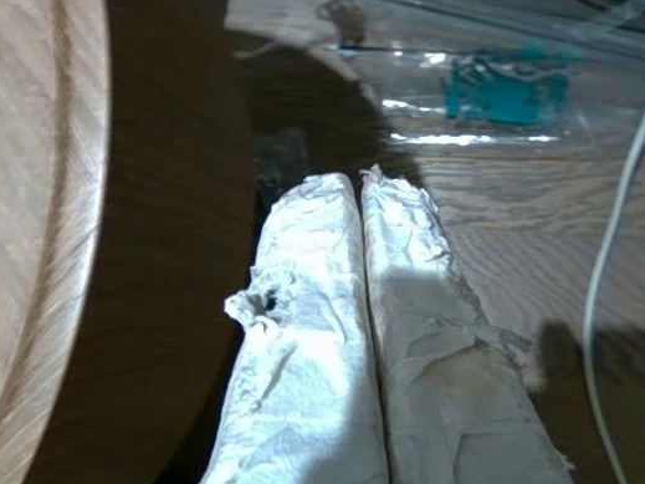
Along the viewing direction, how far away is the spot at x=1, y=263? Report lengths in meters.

0.202 meters

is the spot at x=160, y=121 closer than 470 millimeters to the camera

Yes

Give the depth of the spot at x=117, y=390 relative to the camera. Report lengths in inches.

9.0 inches

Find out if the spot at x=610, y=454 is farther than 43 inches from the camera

No

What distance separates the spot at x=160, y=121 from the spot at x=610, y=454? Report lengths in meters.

0.663 meters

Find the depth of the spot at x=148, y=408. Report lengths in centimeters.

26.4 centimeters

